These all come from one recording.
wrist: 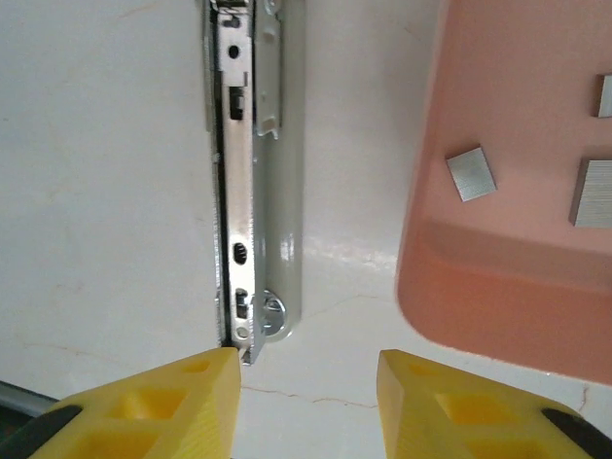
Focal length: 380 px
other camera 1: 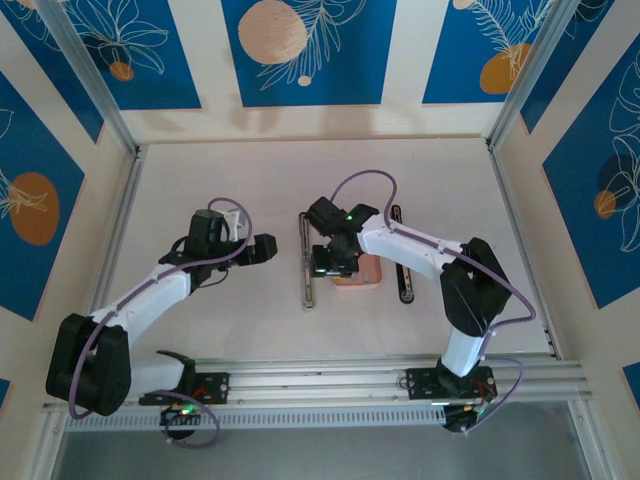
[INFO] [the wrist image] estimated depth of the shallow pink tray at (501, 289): 147 millimeters
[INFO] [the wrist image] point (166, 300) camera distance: 204 millimeters
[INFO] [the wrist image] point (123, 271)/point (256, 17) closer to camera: point (256, 17)
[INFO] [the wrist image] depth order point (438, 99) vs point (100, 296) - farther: point (100, 296)
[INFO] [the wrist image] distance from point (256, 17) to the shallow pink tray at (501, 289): 129 millimeters
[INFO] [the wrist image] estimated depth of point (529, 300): 143 millimeters
